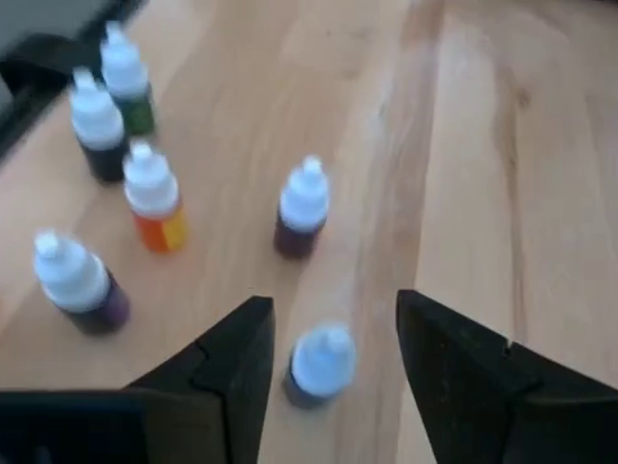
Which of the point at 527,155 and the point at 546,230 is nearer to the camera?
the point at 546,230

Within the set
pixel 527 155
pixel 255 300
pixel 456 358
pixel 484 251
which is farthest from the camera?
pixel 527 155

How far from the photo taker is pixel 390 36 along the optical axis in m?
0.262

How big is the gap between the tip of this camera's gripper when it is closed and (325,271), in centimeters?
6.0

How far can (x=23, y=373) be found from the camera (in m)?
0.133

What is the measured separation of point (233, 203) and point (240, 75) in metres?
0.085

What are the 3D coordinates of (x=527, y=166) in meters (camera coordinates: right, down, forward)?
(0.112, -0.034, 0.218)

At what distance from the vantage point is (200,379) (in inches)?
2.40

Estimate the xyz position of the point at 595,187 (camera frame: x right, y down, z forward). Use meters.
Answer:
(0.147, -0.023, 0.217)

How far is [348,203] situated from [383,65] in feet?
0.346

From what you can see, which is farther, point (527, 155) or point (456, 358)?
point (527, 155)

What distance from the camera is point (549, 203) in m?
0.207

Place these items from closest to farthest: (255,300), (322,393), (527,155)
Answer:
(255,300) → (322,393) → (527,155)

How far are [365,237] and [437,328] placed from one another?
99 millimetres

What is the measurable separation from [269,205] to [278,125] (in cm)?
4.9

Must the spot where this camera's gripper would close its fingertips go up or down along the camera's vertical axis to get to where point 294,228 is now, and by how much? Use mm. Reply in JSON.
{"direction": "up", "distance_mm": 20}

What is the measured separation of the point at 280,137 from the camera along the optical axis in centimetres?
20.5

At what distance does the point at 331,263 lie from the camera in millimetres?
172

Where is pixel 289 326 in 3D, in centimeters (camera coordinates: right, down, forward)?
(-0.8, 3.5, 15.5)

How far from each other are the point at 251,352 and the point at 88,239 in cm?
11.8

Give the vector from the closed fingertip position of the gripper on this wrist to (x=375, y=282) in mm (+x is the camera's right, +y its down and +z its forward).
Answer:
(19, 2, 60)

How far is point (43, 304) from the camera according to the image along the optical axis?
0.146 metres

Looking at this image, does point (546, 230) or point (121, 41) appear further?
point (546, 230)

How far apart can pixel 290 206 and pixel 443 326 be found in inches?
3.01

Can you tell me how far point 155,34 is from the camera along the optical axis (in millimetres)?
233

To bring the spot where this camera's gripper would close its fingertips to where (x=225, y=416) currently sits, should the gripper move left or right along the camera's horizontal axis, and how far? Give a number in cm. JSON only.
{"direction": "left", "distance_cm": 1.9}

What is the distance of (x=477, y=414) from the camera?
6.9 cm
